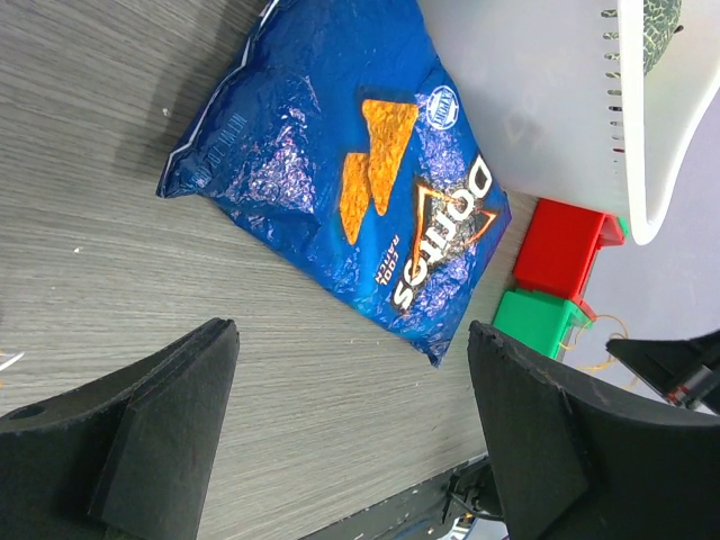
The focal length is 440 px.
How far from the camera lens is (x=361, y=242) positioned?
283 millimetres

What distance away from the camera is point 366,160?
26.4cm

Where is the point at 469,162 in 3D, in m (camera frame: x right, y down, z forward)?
(0.081, -0.082, 0.330)

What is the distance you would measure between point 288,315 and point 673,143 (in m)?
0.375

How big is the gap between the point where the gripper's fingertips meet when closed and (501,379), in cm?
5.4

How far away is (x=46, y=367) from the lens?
0.192 m

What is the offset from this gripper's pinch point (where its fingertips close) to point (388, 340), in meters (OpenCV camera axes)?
(0.027, 0.040, 0.232)

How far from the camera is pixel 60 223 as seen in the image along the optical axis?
182 mm

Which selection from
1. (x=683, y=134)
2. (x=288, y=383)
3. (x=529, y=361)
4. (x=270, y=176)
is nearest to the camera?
(x=529, y=361)

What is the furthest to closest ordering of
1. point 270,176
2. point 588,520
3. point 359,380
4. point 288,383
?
point 359,380 → point 288,383 → point 270,176 → point 588,520

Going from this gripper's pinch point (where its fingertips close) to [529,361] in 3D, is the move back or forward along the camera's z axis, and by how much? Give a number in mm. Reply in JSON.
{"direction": "back", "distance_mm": 48}

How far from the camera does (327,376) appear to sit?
1.095 feet

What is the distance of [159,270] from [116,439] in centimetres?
15.8

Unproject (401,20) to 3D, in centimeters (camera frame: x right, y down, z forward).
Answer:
(2.2, -13.8, 23.9)

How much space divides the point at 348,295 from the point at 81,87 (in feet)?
0.593

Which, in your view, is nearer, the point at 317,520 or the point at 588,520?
the point at 588,520

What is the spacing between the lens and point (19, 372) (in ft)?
0.607

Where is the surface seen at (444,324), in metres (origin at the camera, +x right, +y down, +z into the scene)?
(0.071, 0.044, 0.376)

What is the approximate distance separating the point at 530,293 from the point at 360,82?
0.365 m

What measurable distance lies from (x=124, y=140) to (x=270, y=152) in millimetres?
63

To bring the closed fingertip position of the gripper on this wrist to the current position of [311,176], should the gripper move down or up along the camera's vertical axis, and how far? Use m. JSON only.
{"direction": "up", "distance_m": 0.067}

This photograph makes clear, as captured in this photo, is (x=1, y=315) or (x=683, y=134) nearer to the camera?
(x=1, y=315)

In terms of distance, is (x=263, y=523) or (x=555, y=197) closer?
(x=263, y=523)

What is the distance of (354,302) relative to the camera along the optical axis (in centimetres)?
30.2

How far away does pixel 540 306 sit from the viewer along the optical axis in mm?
493

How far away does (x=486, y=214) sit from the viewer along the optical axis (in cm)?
36.1

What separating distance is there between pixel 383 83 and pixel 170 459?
0.222 meters
